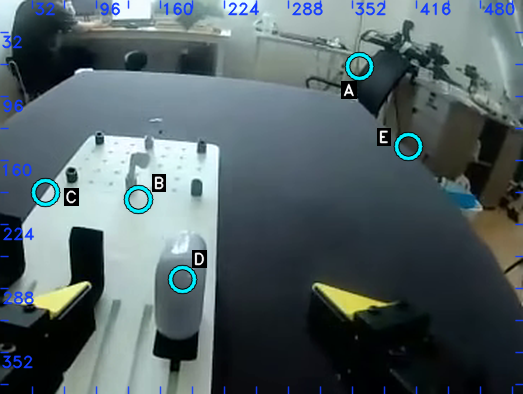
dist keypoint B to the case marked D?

14.5cm

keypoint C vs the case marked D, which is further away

keypoint C

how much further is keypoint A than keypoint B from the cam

199.0cm

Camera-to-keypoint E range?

185.0cm

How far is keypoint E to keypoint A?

83.4cm

